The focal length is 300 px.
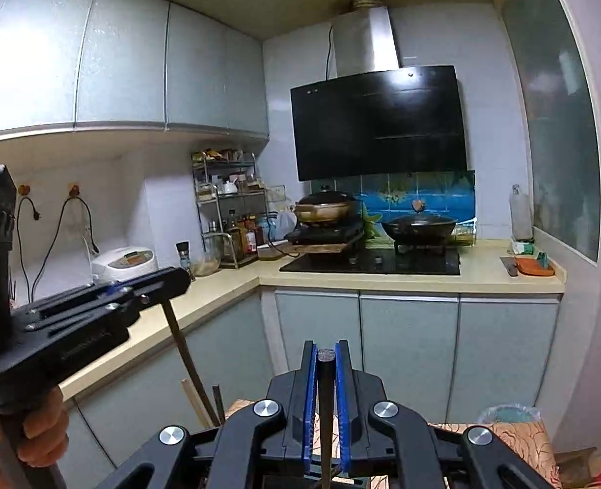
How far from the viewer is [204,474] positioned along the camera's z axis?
2.39 inches

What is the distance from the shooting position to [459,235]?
136.4cm

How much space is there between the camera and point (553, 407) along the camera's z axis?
0.625 m

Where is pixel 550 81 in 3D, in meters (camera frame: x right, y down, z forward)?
(0.854, -0.624, 0.676)

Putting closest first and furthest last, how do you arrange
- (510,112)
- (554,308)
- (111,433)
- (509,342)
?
(111,433) < (554,308) < (509,342) < (510,112)

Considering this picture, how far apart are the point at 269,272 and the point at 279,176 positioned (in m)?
0.698

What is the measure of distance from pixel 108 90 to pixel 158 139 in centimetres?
37.3

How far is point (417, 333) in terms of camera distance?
0.999 m

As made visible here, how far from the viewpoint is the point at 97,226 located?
1.217 metres

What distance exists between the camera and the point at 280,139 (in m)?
1.706

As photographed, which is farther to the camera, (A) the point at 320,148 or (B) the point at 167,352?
(A) the point at 320,148

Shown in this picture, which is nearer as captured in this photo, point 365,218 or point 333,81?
point 333,81

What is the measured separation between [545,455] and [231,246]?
4.586 feet

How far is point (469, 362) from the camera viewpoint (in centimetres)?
92.2

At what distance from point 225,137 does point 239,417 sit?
1554 millimetres

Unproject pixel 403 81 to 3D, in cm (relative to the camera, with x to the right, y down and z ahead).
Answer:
(46.0, -78.0, 121.8)

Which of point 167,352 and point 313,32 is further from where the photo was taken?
point 313,32

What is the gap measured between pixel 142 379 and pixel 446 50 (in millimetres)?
1891

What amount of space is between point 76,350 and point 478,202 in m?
1.552

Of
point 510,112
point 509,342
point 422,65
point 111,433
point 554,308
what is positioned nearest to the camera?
point 111,433

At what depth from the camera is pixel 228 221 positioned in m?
1.519

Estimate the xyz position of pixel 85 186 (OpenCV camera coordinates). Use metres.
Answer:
(-1.025, -0.304, 1.156)

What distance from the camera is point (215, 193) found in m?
1.400
